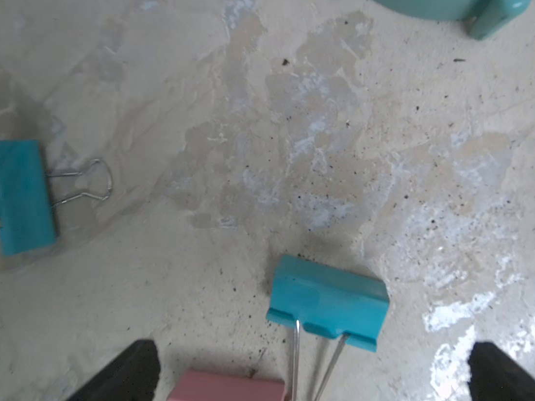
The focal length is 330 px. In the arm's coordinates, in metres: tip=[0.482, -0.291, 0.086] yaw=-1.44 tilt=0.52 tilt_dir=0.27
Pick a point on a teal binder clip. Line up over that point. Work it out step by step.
Teal binder clip: pixel (326, 301)
Where the gripper would land: (325, 303)
Gap right in the image ≈ 0.001 m
Gap up in the image ≈ 0.001 m
Image right, in the arm's axes = (cos(yaw), sin(yaw)) = (cos(-1.44), sin(-1.44)) = (0.130, -0.991)
Image up, in the arm's axes = (-sin(yaw), cos(yaw)) = (0.991, 0.130)
Move = gap right × image right + gap up × image up = 0.001 × (0.130, -0.991) + 0.001 × (0.991, 0.130) = (0.001, -0.001) m
Goal = tip + move = (0.482, -0.291) + (0.001, -0.001) = (0.483, -0.292) m
Distance to move = √(0.001² + (-0.001)²) = 0.001 m
Lined up already (within 0.02 m)? 0.001 < 0.02, so yes
